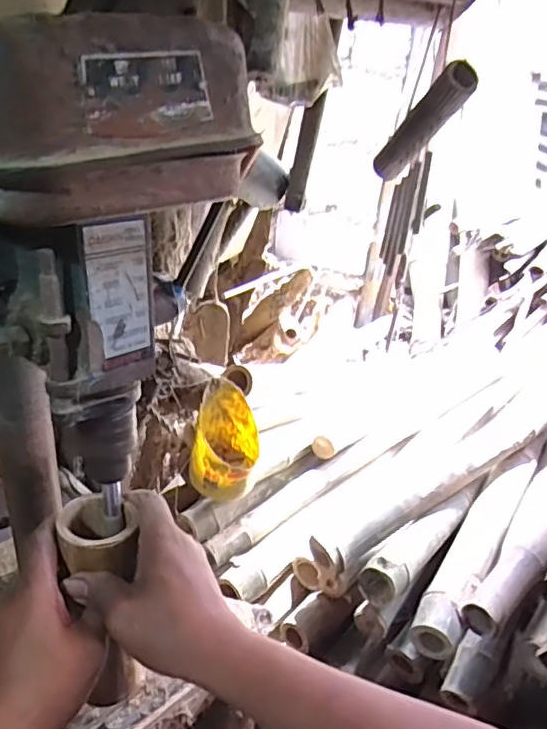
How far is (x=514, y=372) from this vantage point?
1387 mm

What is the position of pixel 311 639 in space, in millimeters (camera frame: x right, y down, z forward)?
(54, 393, 823)

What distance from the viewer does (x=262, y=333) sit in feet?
5.129

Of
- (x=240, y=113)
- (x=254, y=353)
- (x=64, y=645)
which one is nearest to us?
(x=240, y=113)

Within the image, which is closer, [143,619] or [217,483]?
[143,619]

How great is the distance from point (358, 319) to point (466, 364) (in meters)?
0.643

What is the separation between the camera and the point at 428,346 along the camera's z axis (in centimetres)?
221.5

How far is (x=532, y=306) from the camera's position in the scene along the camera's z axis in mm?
1933

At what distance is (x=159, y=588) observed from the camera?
36.4cm

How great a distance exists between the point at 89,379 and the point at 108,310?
43mm

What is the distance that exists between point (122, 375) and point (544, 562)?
2.106 feet

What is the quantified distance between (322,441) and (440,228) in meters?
1.527

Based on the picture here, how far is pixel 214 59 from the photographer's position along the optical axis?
294 millimetres

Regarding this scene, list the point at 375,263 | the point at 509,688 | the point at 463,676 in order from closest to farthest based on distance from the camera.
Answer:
the point at 463,676
the point at 509,688
the point at 375,263

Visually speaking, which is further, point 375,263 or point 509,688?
point 375,263

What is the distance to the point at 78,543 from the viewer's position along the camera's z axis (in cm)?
39.0

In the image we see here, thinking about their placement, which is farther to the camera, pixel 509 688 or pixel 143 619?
pixel 509 688

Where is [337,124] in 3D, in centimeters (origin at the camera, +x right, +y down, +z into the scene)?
(22.0, -82.7, 205.2)

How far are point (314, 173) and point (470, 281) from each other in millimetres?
706

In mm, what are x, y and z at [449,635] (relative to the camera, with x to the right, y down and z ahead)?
(225, 347, 738)

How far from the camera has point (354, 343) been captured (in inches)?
83.69

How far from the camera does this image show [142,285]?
0.356m

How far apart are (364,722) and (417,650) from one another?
502 mm
